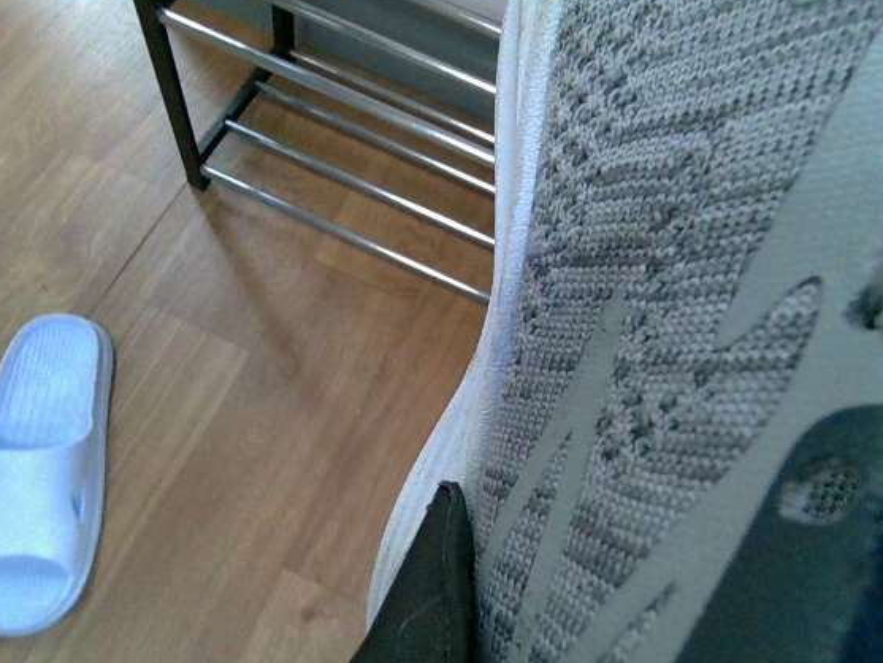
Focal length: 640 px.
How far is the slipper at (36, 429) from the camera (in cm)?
50.1
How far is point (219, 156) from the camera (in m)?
0.56
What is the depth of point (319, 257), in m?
0.62
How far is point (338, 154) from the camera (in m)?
0.57
